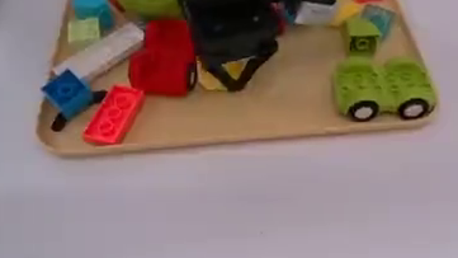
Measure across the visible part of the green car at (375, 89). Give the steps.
Actual size: about 9.4 cm
Endpoints: (334, 89), (433, 89)
Apparent size = 433 - 334 = 99 px
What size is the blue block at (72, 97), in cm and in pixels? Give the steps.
Actual size: about 3.7 cm
Endpoints: (54, 79), (84, 109)
Apparent size = sqrt((84 - 54)^2 + (109 - 79)^2) = 42 px
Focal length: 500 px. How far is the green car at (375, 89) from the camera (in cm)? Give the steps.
Depth = focal length * actual size / apparent size = 500 * 9.4 / 99 = 47.5 cm
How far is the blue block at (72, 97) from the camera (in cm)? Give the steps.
Depth = focal length * actual size / apparent size = 500 * 3.7 / 42 = 44.0 cm
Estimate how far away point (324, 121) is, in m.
0.477
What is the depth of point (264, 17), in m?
0.404
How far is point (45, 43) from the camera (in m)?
0.537
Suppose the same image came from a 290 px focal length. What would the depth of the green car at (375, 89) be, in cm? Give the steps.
Depth = focal length * actual size / apparent size = 290 * 9.4 / 99 = 27.5 cm
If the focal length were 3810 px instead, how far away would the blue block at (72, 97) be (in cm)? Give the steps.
Depth = focal length * actual size / apparent size = 3810 * 3.7 / 42 = 335.6 cm
